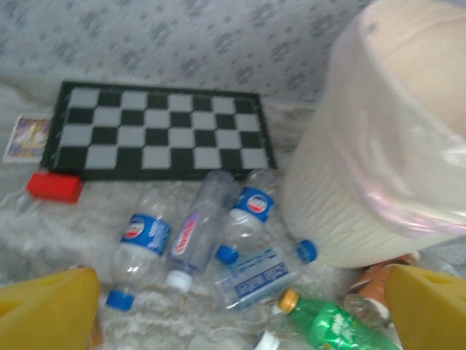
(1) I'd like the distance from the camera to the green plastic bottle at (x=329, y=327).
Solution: 35.0 centimetres.
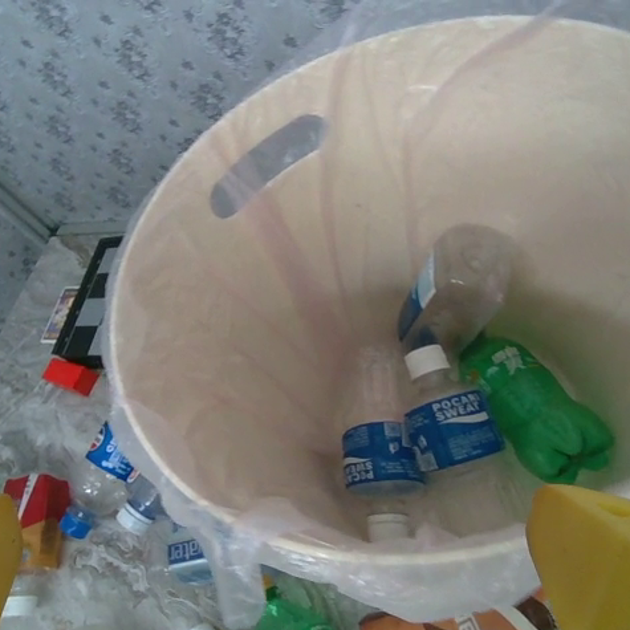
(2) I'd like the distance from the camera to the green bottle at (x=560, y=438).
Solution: 35.4 centimetres.
